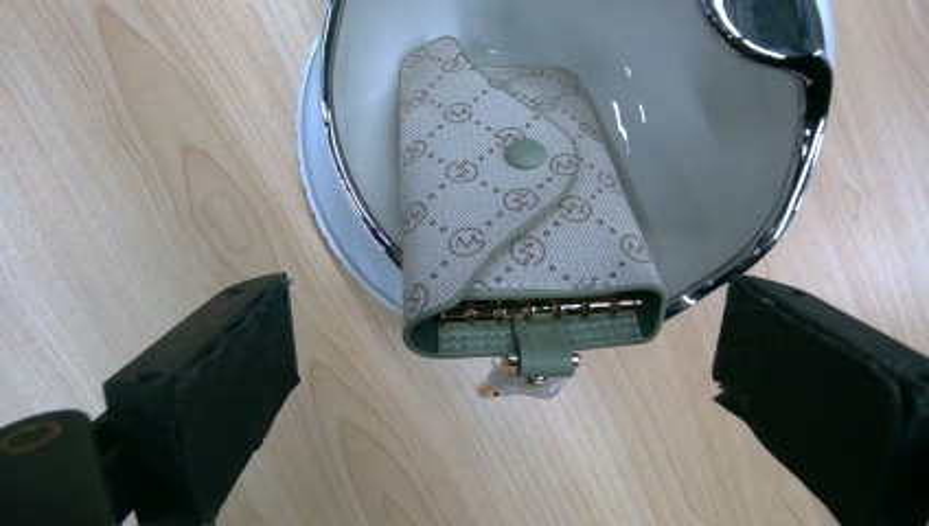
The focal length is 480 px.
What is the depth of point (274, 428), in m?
0.194
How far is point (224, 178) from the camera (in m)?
0.184
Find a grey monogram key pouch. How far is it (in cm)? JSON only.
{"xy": [533, 283], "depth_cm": 10.8}
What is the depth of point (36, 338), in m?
0.173
